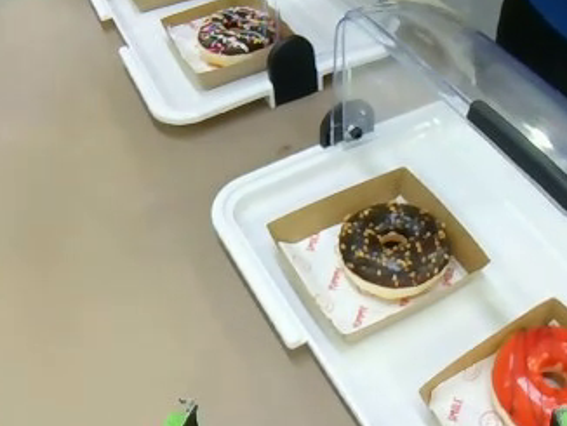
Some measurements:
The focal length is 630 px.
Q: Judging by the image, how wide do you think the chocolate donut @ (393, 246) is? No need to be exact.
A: 0.09 m.
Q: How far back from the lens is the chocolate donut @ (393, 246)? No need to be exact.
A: 0.51 m.
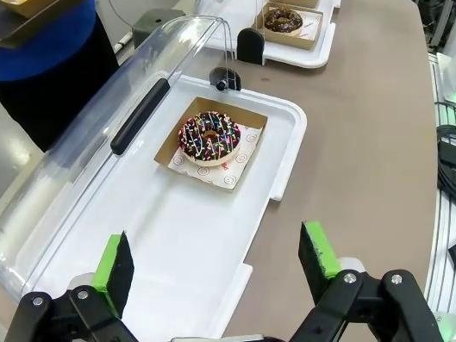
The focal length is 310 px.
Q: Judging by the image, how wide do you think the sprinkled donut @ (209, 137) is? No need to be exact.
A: 0.09 m.
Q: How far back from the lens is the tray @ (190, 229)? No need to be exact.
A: 0.42 m.
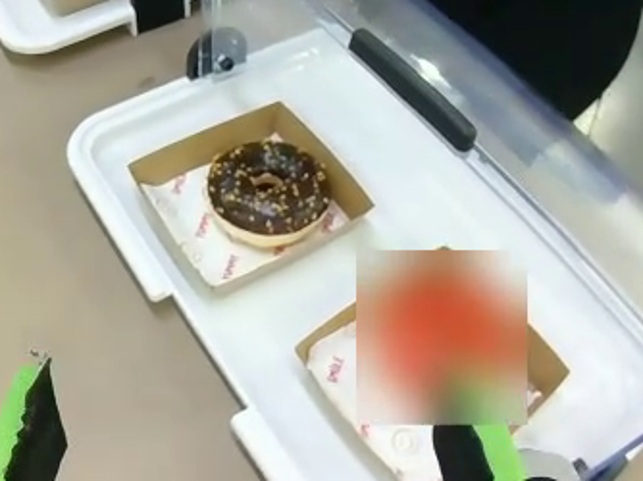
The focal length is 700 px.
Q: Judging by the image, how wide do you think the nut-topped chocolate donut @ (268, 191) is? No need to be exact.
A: 0.09 m.
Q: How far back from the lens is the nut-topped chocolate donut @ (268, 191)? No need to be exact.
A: 0.51 m.
